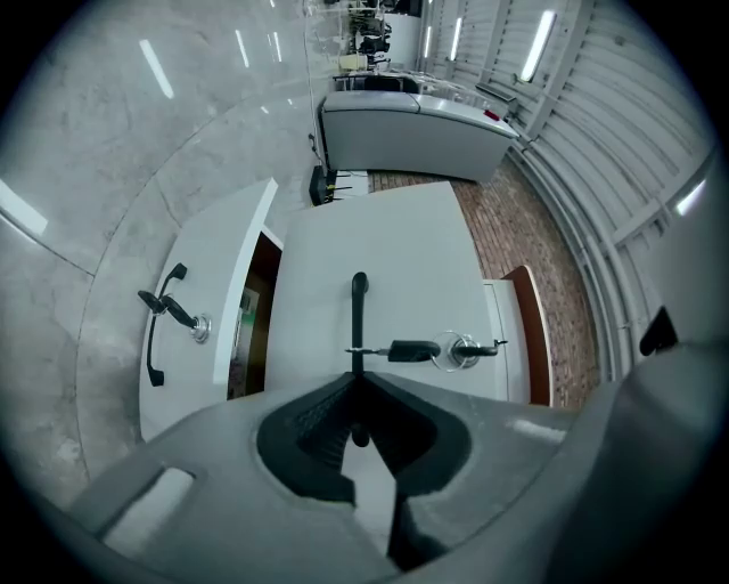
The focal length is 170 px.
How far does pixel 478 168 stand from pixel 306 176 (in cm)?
146.4

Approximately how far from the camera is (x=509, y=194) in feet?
4.39

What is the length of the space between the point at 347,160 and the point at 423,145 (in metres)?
0.61

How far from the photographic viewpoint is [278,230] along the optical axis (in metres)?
0.58

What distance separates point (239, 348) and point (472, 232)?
4.809ft

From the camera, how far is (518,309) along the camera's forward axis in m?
0.36

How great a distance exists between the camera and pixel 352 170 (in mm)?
1330

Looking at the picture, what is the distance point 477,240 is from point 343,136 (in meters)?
1.26

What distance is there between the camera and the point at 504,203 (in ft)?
4.18

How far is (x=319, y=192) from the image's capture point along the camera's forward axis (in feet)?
3.05

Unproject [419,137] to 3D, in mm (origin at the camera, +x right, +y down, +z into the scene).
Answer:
(450, -1132, 1006)

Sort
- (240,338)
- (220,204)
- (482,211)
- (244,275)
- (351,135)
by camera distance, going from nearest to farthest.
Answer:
(244,275), (220,204), (240,338), (351,135), (482,211)

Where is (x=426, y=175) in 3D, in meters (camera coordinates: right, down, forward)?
(0.624, -1.059, 1.381)

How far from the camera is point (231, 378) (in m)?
0.21

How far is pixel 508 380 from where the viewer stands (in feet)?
0.98

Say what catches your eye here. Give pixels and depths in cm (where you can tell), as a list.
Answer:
- key [414,349]: 10.2 cm
- black bar handle [360,298]

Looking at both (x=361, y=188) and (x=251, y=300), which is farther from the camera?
(x=361, y=188)

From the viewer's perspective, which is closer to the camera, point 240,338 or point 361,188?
point 240,338
